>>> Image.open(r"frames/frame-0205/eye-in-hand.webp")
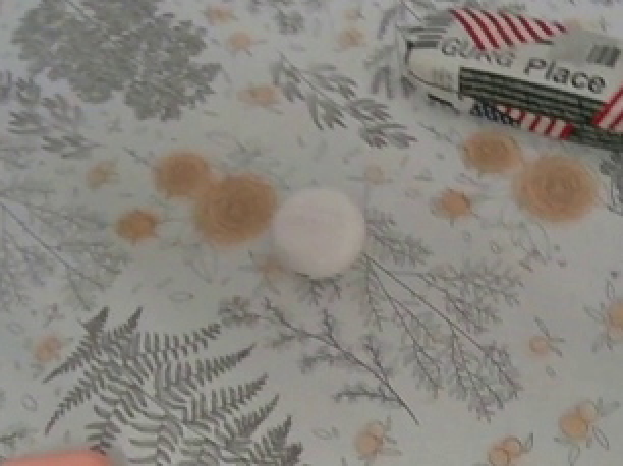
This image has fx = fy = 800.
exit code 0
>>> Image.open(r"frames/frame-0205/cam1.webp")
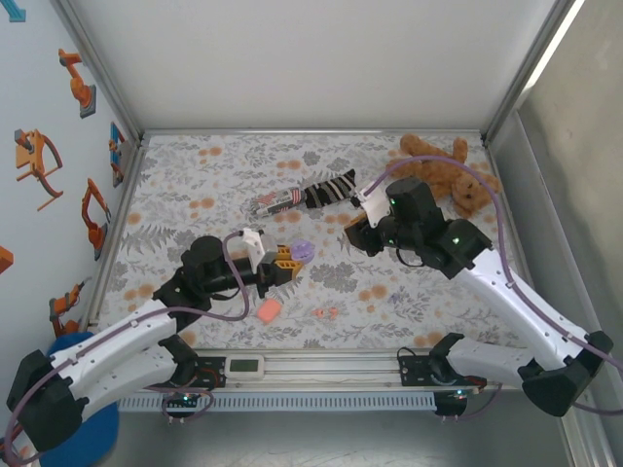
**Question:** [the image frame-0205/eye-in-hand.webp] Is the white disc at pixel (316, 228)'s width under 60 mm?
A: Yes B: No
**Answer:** A: Yes

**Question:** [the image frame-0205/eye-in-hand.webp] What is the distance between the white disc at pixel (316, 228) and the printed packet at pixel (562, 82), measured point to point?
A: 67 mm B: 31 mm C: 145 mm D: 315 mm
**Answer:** C: 145 mm

